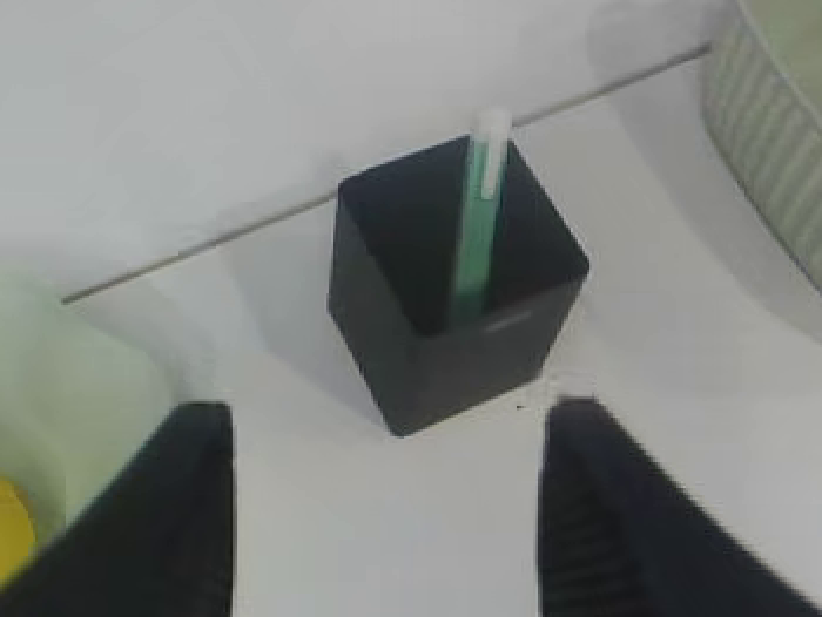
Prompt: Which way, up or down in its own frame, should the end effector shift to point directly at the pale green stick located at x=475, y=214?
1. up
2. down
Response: 2.

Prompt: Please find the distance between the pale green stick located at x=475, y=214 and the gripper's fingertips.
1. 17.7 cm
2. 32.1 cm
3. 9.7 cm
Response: 2.

